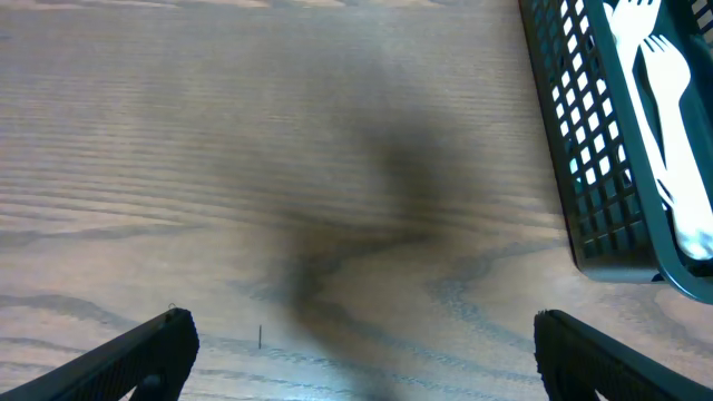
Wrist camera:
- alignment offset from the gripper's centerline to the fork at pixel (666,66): 21 cm to the right; 5 cm up.
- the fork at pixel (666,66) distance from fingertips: 29 cm.
